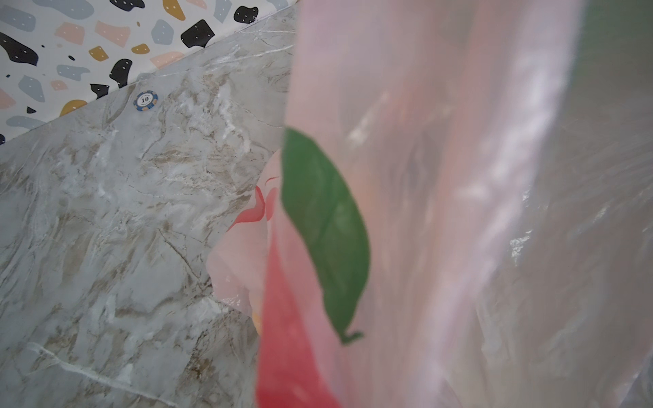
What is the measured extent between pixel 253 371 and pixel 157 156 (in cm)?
30.8

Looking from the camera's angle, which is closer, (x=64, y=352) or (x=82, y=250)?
(x=64, y=352)

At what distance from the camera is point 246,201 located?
11.74 inches

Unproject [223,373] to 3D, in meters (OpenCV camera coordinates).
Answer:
(-0.101, 0.151, 0.233)

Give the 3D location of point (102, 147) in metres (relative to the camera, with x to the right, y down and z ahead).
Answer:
(-0.345, -0.100, 0.358)

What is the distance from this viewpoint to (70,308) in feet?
0.896

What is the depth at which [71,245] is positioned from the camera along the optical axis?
302mm

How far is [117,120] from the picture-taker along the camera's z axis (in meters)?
0.375

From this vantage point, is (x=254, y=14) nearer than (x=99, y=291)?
No

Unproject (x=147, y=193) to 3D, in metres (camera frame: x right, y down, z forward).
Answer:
(-0.245, -0.029, 0.319)

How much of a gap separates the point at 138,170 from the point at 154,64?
22.8 centimetres

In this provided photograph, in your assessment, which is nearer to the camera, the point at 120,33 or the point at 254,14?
the point at 120,33

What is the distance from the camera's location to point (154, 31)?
0.397 meters

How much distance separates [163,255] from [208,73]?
11.62 inches

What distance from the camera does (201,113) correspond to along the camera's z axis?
0.362 m

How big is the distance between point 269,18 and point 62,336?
54.1 cm

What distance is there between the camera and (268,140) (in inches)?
12.95

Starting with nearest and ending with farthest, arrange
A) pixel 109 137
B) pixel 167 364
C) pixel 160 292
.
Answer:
pixel 167 364 < pixel 160 292 < pixel 109 137

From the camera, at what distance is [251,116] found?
348mm

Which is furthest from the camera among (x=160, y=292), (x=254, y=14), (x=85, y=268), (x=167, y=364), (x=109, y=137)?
(x=254, y=14)

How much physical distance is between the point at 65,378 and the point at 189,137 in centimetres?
30.4

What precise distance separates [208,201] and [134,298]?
0.134 metres

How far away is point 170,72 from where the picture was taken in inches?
15.89
